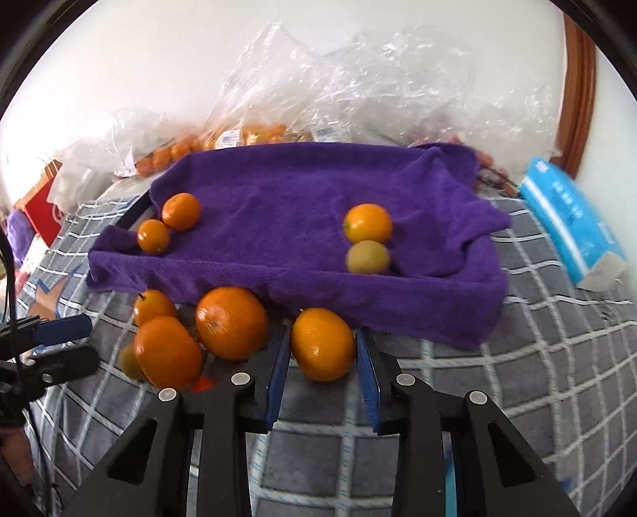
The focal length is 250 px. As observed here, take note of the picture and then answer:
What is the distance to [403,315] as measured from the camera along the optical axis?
0.412ft

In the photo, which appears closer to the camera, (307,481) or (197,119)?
(307,481)

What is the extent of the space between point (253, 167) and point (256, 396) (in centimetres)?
27.4

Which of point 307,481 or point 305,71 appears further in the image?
point 305,71

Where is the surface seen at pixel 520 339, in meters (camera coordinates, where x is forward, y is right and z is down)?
(0.116, 0.128, 0.045)

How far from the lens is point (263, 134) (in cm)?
31.8

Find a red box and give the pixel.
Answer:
(42,218)

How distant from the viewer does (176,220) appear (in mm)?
194

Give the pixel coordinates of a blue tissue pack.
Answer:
[569, 214]

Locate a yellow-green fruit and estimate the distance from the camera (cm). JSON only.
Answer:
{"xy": [368, 256], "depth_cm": 14.7}

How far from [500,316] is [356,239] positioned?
116 millimetres

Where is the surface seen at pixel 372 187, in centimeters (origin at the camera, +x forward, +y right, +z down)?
(24.2, 5.2, -8.7)

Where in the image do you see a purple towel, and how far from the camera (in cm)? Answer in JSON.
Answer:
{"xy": [278, 198], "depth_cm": 23.6}

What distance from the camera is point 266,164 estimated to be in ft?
0.901

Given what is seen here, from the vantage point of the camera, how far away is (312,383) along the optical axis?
120mm

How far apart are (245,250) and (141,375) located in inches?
4.80

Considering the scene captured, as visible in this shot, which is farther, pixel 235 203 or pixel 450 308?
pixel 235 203

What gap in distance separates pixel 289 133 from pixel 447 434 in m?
0.354

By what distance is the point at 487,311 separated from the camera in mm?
114

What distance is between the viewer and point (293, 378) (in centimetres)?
12.3

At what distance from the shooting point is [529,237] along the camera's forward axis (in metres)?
0.180
